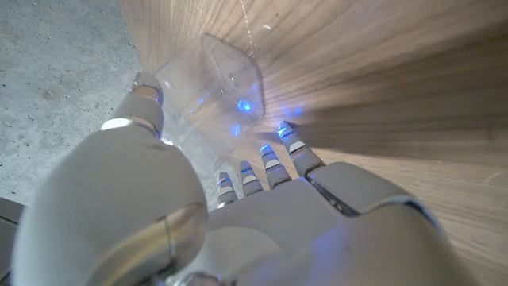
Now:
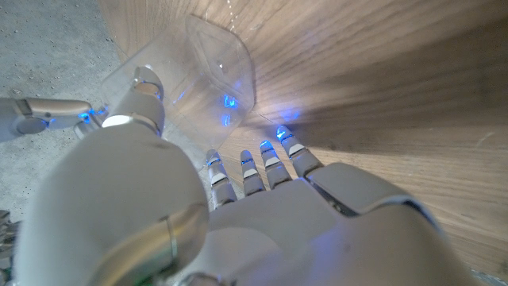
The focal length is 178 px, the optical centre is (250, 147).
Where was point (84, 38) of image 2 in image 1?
[108, 42]
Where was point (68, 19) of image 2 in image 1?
[94, 25]
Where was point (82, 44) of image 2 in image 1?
[107, 48]
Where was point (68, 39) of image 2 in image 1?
[94, 44]
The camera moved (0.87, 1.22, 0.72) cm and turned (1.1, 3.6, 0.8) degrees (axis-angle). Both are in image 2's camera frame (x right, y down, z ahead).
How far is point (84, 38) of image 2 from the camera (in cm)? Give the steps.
Match in image 1: (108, 42)
Lens distortion: small, but non-square pixels can throw off triangulation
Depth by eye: about 51.2 cm
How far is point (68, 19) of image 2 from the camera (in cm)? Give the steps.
Match in image 1: (94, 25)
Lens distortion: small, but non-square pixels can throw off triangulation
Depth by eye: about 48.6 cm
